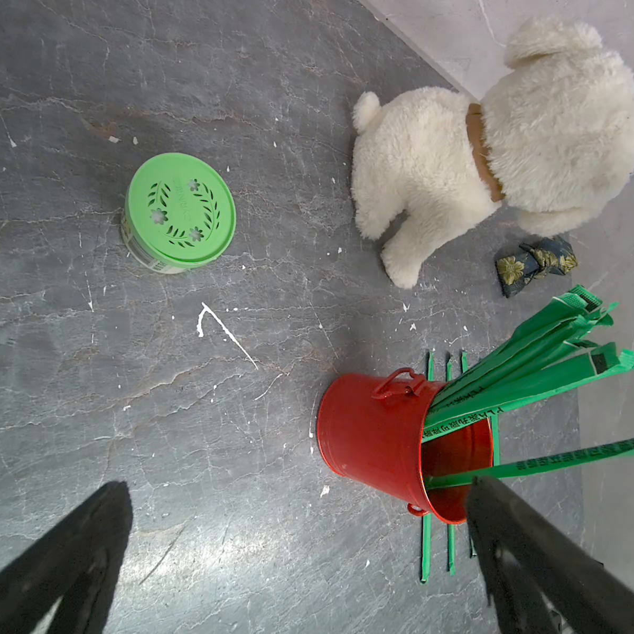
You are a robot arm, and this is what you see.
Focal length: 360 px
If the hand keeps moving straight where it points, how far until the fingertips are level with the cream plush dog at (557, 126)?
22.3 centimetres
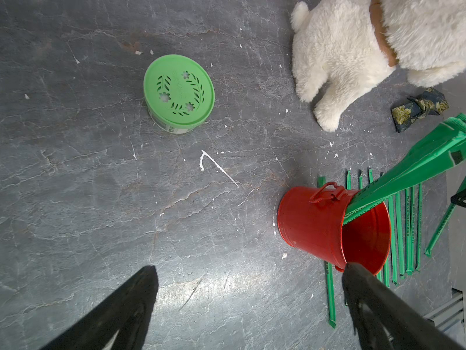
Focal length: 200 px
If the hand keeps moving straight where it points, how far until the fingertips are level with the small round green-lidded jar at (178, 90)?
14.3 centimetres
